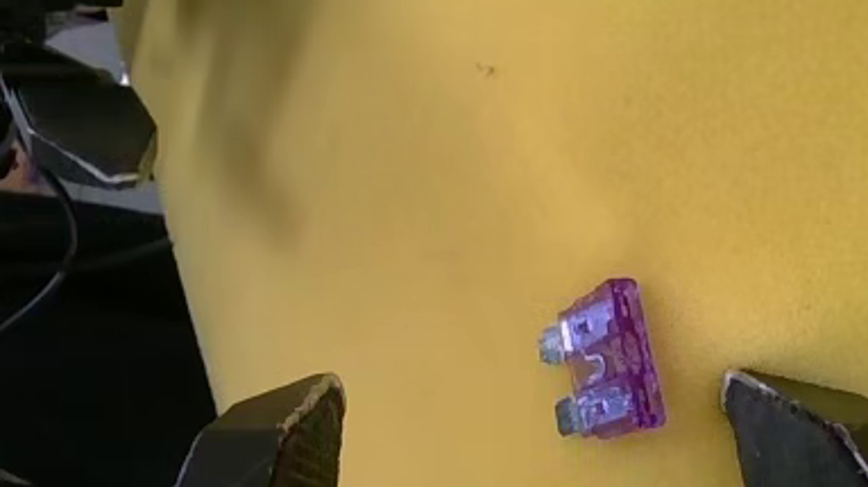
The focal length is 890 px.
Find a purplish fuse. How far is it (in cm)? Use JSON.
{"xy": [615, 356], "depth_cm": 11.0}
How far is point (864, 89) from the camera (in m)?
0.087
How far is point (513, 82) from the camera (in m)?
0.132
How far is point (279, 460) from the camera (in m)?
0.075
